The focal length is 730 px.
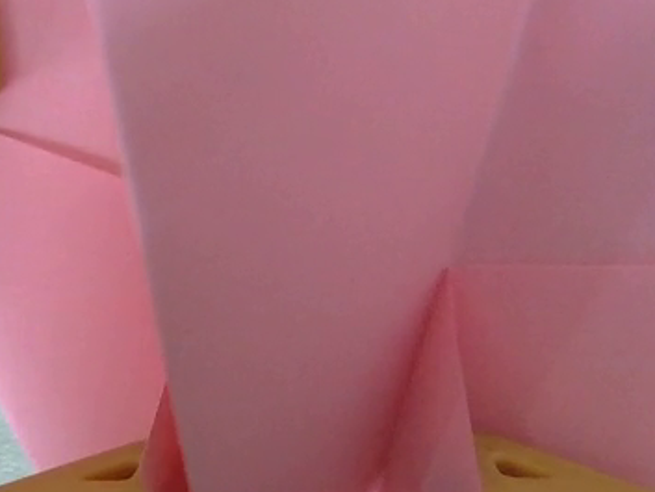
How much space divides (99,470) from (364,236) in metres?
0.039

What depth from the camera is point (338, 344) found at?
3.22 inches

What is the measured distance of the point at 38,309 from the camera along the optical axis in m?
0.119

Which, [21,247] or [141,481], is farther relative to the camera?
[21,247]

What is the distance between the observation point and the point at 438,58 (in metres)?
0.078

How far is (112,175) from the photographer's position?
108mm

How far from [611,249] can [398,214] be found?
0.025 metres

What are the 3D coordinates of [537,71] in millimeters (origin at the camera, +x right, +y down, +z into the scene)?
(24, -20, 83)

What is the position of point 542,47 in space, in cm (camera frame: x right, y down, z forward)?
(2.4, -2.2, 8.2)

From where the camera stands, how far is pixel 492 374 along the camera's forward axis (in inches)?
3.62

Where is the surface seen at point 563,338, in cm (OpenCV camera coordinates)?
(2.8, 1.1, 8.8)

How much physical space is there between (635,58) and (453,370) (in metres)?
0.040

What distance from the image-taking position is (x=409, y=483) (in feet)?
0.291

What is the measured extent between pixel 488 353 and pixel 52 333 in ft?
0.231

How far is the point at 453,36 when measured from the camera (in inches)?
3.07

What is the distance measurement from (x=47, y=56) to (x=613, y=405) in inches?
3.58

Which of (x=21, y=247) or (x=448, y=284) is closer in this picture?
(x=448, y=284)

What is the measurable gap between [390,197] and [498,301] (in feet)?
0.067

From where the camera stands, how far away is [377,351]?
8.6 centimetres

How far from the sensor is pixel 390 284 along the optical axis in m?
0.084

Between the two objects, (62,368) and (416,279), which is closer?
(416,279)
